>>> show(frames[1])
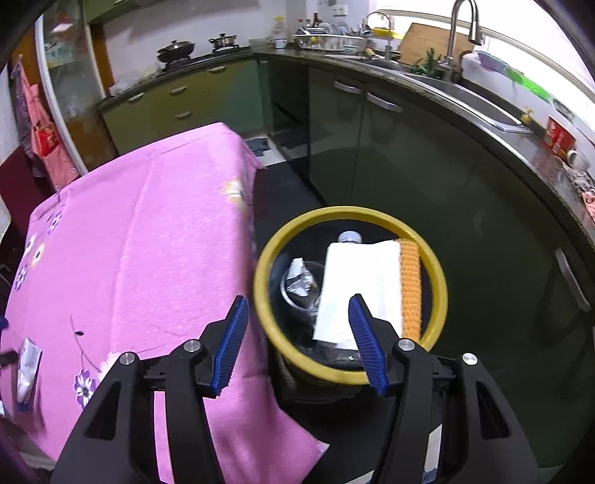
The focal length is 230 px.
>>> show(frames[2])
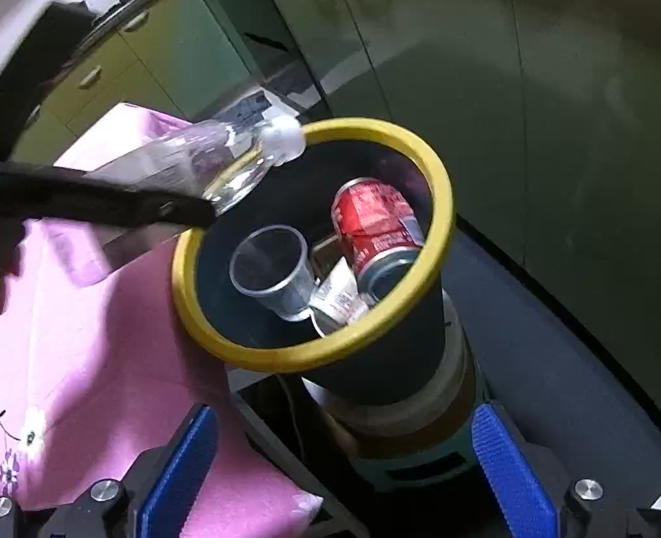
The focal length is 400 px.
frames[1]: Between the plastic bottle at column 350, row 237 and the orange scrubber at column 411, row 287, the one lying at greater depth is the plastic bottle.
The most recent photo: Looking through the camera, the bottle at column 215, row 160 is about 21.5 centimeters away.
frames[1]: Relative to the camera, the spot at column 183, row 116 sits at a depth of 140.3 centimeters.
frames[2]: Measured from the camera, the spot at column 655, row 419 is 56.3 centimeters away.
